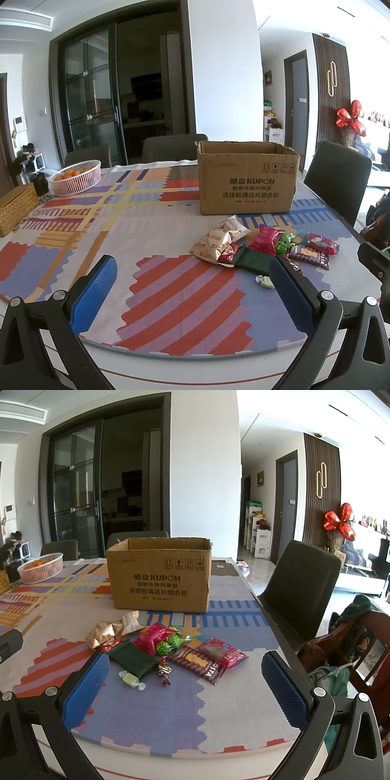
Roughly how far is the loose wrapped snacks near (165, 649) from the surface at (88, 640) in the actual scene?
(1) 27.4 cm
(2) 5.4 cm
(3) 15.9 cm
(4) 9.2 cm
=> 3
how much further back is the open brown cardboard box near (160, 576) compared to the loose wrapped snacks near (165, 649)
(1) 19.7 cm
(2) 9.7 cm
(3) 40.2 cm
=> 2
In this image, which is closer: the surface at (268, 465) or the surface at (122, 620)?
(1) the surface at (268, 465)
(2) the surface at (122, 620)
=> 2
